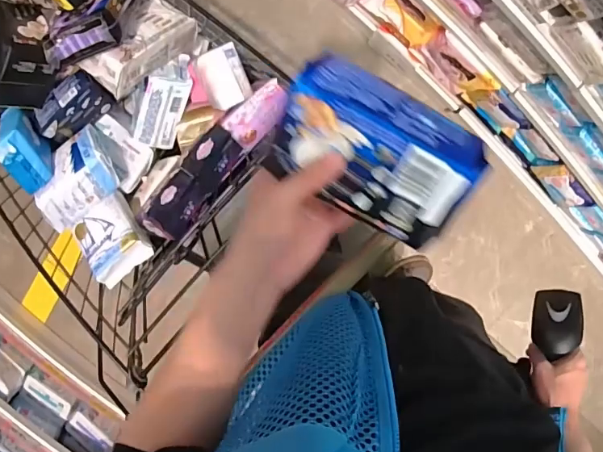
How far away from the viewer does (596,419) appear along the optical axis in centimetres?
171.5

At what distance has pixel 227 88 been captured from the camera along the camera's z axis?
65.9 centimetres

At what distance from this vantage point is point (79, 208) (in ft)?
2.27

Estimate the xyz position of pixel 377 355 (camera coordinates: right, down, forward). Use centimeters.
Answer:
(6.2, 10.8, 40.3)

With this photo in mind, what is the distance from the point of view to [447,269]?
1.49 metres

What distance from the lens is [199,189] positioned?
654mm

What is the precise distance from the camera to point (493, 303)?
1.54 metres

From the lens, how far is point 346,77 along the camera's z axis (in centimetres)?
34.6

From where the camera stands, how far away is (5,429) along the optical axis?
3.334 feet

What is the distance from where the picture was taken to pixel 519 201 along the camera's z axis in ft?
4.72
